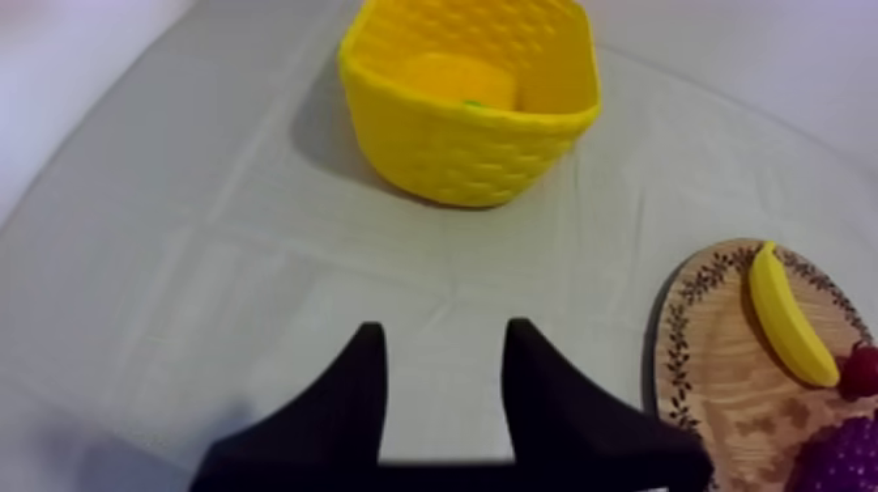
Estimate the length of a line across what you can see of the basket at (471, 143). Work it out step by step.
Physical size: about 18.4 cm
Edge pixels: (346, 104), (600, 104)
Size in the image = 600 - 346 = 254 px
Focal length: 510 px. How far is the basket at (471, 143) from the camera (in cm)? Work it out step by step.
Distance = focal length * physical size / size in the image = 510 * 18.4 / 254 = 36.9 cm
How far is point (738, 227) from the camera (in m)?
0.465
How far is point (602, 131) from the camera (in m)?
0.515
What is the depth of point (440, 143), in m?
0.342
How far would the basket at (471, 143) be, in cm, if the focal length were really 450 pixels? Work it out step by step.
Distance = focal length * physical size / size in the image = 450 * 18.4 / 254 = 32.6 cm
